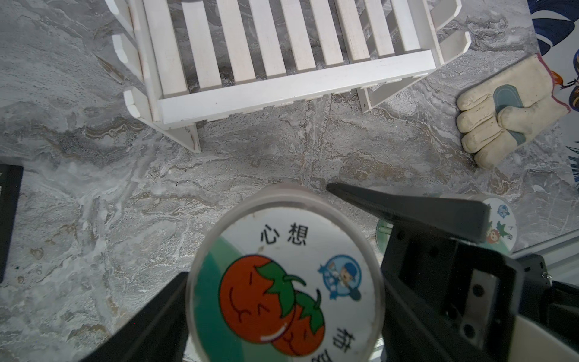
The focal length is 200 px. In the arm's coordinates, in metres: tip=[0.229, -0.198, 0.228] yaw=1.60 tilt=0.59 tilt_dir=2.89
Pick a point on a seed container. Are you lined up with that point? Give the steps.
Seed container: pixel (285, 275)
Going straight down, the gripper lands at: (285, 284)
Error right in the picture ≈ -0.002 m
Error up in the picture ≈ 0.009 m
Picture right, in the arm's axes = (cos(yaw), sin(yaw)) = (cos(1.60), sin(1.60)) = (-0.029, 1.000)
Picture up, in the arm's axes = (-sin(yaw), cos(yaw)) = (-1.000, -0.029)
Move = error right × picture right + error up × picture up = -0.002 × (-0.029, 1.000) + 0.009 × (-1.000, -0.029) = (-0.009, -0.002) m
Target = tip + move = (0.229, -0.198) + (-0.009, -0.002) = (0.220, -0.200) m
Length of the move = √((-0.009)² + (-0.002)²) = 0.009 m
Lined up (within 0.02 m)? 0.009 < 0.02, so yes
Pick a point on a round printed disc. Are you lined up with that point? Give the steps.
Round printed disc: pixel (501, 216)
Going straight down, the gripper lands at: (285, 284)
Error right in the picture ≈ 0.325 m
Error up in the picture ≈ 0.006 m
Picture right, in the arm's axes = (cos(yaw), sin(yaw)) = (cos(1.60), sin(1.60)) = (-0.029, 1.000)
Picture up, in the arm's axes = (-sin(yaw), cos(yaw)) = (-1.000, -0.029)
Move = error right × picture right + error up × picture up = 0.325 × (-0.029, 1.000) + 0.006 × (-1.000, -0.029) = (-0.015, 0.325) m
Target = tip + move = (0.229, -0.198) + (-0.015, 0.325) = (0.214, 0.127) m
Length of the move = √((-0.015)² + 0.325²) = 0.325 m
Lined up (within 0.02 m)? 0.325 ≥ 0.02, so no
